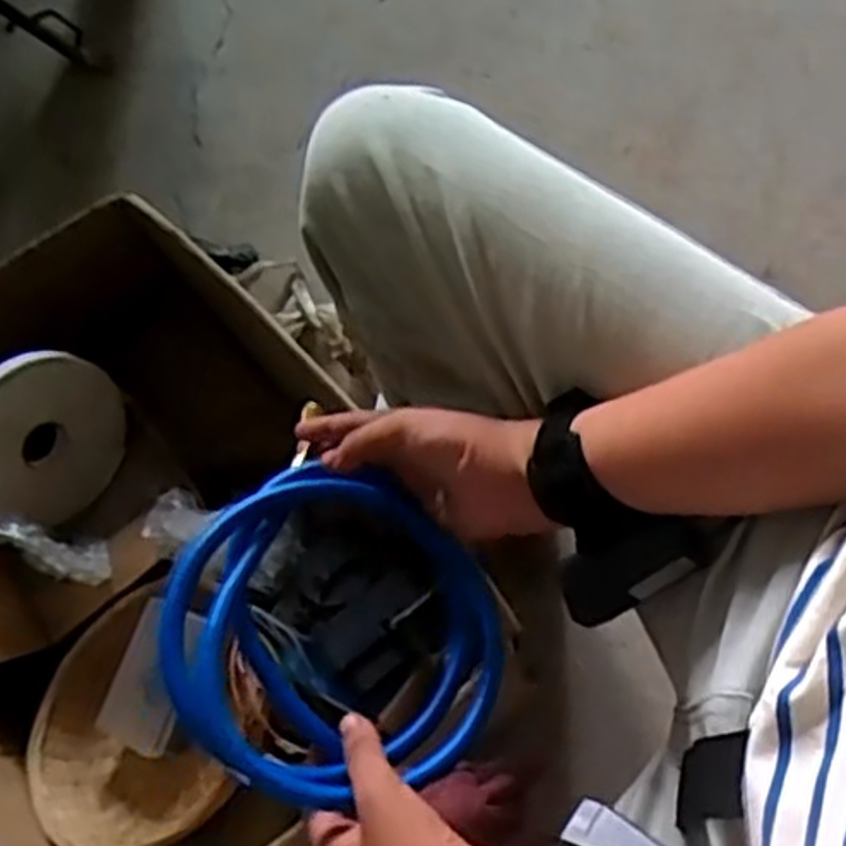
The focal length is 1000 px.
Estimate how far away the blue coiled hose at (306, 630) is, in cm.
52.6
